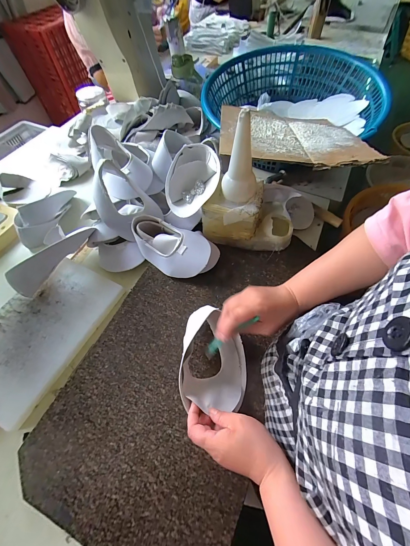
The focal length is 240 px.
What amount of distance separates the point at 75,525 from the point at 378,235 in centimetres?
57.6

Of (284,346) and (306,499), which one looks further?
(284,346)

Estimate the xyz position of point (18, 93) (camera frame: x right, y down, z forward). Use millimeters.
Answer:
(-1204, -1162, 1536)

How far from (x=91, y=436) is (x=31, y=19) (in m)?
2.20

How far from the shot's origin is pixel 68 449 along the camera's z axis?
0.38 meters

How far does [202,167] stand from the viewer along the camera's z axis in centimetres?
49.1

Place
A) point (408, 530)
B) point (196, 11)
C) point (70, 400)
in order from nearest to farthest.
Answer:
point (408, 530) → point (70, 400) → point (196, 11)

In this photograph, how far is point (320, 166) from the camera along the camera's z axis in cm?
49.4

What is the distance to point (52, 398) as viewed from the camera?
0.42 m

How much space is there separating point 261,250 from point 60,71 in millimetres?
1809

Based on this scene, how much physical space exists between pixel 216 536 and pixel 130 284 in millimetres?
434

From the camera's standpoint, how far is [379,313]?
18.9 cm

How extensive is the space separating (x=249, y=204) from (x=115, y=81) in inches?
30.90

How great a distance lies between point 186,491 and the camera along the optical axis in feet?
1.15

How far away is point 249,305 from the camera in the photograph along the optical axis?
1.101ft

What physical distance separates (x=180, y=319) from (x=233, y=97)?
2.648ft

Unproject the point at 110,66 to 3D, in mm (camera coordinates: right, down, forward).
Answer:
(-321, -704, 813)

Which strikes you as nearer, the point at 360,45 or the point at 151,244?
the point at 151,244

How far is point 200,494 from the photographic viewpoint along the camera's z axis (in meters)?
0.35

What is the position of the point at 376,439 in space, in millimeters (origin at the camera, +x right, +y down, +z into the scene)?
(102, 99, 142)

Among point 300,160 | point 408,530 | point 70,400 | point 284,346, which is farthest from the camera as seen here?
point 300,160

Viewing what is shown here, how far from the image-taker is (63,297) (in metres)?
0.50

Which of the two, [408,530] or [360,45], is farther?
[360,45]
